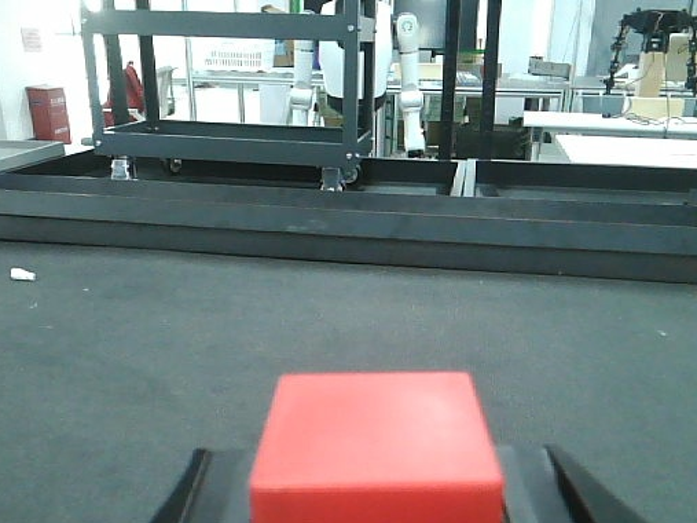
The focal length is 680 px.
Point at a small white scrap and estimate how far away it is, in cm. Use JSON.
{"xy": [22, 275], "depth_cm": 91.1}
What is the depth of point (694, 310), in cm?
83.9
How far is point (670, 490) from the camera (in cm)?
51.3
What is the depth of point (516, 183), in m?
1.77
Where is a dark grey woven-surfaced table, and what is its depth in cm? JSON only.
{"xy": [642, 357], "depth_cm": 72.0}
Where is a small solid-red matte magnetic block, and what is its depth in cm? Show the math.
Position in the image: (375, 516)
Edge pixels: (250, 516), (503, 516)
Span in pixels = 503 - 250 = 253 px
True span ~ 3.6 cm
Depth = focal length * true span / span in pixels = 680 * 3.6 / 253 = 9.7 cm
